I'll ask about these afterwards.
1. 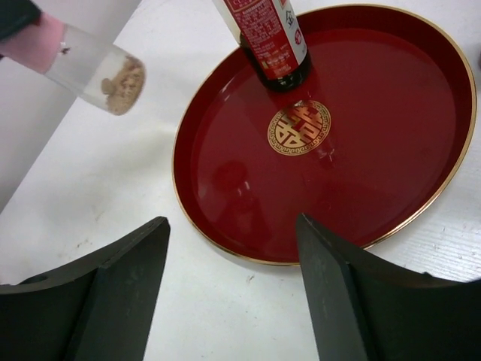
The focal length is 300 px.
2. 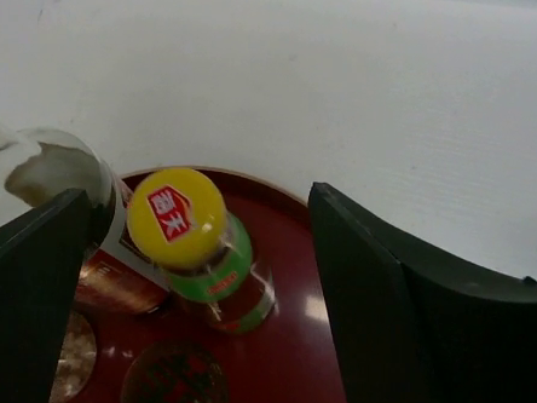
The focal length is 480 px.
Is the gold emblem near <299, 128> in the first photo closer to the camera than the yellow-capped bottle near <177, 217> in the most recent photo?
No.
